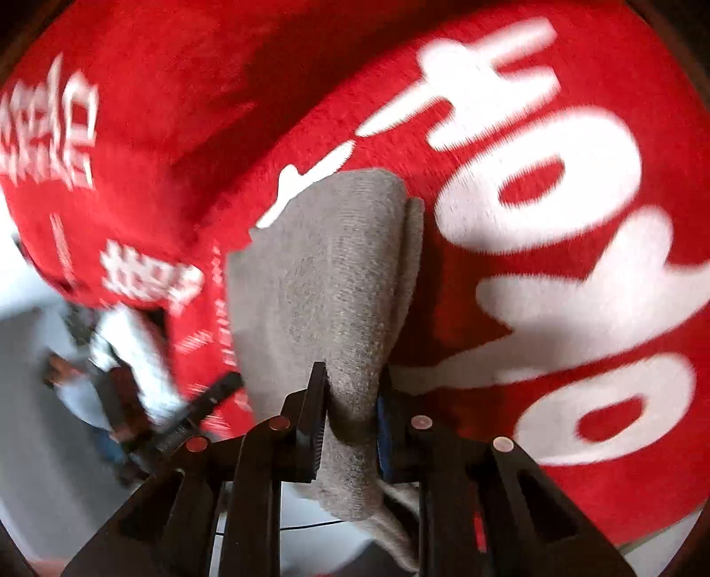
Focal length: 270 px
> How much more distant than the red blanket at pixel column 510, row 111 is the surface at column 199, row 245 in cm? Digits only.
36.5
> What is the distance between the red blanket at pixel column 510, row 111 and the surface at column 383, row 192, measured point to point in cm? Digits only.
11.0
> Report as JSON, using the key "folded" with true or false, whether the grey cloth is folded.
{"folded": true}
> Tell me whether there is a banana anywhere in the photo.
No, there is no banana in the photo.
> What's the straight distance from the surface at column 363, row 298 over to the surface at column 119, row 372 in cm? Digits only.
26.4
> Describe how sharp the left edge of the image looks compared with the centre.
The left edge is noticeably blurrier than the centre.
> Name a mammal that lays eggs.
The platypus is a mammal that lays eggs.
